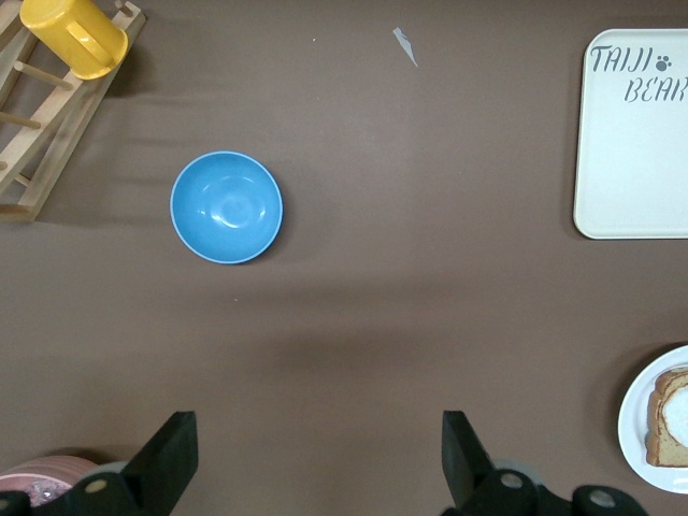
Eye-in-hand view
<question>If the plate seen at [631, 177] gets towed away from the middle of the image, which side goes last, right or left?</question>
<answer>Left</answer>
<question>If this image were projected onto a see-through screen, is the plate seen at [631, 177] on the right or left for viewers on the projector's side?</question>
<answer>Right</answer>
